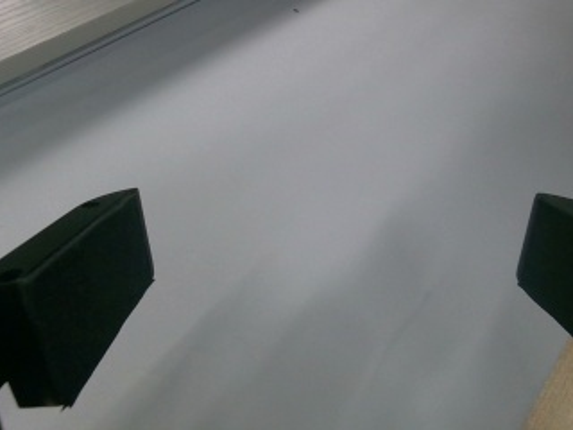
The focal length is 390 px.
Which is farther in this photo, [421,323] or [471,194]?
[471,194]

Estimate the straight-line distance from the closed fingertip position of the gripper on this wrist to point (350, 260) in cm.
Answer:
3.1

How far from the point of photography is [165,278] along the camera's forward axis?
0.449ft

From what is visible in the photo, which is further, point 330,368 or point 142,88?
point 142,88

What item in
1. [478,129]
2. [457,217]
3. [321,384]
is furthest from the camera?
[478,129]

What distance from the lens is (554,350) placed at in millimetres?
124

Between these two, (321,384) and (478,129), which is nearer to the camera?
(321,384)

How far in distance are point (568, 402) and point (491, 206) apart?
0.241ft

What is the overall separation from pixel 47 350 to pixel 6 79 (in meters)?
0.160

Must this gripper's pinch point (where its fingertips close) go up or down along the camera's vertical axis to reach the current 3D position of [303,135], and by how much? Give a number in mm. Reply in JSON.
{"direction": "up", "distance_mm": 43}

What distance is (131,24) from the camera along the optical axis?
0.203m

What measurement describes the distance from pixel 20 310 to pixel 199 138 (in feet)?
0.393

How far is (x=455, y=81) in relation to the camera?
195mm

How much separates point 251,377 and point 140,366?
34mm

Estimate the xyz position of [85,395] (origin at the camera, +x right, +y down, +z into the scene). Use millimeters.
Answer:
(-59, 53, 117)

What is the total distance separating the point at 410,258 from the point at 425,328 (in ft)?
0.085

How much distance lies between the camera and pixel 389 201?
15.5cm

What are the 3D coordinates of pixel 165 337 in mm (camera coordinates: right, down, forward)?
(-38, 39, 126)

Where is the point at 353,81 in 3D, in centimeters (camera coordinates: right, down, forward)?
(3.4, -6.7, 19.3)

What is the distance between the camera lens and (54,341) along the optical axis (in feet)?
0.217

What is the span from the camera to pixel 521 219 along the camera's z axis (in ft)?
0.497

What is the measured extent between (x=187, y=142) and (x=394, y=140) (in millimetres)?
92

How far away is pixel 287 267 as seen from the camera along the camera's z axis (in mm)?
139

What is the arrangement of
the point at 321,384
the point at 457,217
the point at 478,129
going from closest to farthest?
the point at 321,384 → the point at 457,217 → the point at 478,129

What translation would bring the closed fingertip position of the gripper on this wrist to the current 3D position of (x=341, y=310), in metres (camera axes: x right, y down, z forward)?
(0.003, 0.025, 0.018)

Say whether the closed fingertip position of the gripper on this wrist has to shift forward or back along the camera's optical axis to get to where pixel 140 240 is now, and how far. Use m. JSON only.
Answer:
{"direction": "back", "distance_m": 0.020}

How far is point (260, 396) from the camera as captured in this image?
0.383ft
